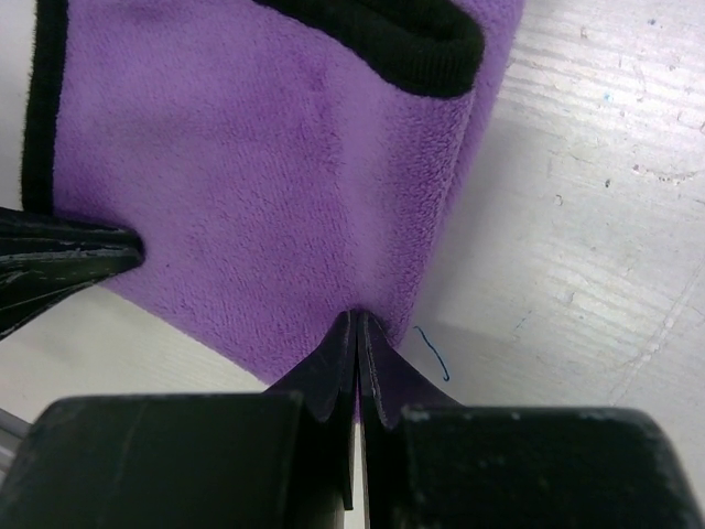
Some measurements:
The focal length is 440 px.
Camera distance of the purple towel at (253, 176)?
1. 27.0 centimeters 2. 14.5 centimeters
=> 2
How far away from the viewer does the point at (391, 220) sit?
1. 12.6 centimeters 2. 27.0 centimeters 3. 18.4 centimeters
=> 1
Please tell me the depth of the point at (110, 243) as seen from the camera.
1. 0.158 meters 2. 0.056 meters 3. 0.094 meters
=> 1
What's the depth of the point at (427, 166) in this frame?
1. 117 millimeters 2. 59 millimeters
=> 1
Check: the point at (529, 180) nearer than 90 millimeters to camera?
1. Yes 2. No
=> 2
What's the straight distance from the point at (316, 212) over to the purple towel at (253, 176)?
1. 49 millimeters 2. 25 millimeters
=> 2
